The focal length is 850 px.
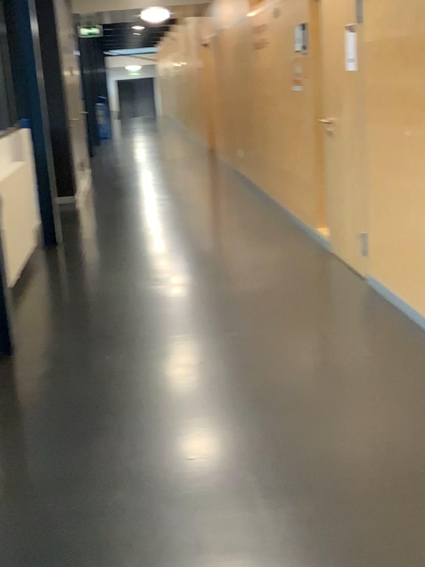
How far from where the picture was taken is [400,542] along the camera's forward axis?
265cm

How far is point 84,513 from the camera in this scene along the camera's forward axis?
9.53ft

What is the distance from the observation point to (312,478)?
10.1ft

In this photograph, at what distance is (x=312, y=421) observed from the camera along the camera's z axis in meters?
3.55

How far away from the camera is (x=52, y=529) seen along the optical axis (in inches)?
111

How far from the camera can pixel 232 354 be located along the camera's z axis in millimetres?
4414

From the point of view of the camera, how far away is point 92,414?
378cm

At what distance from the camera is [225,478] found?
312 cm
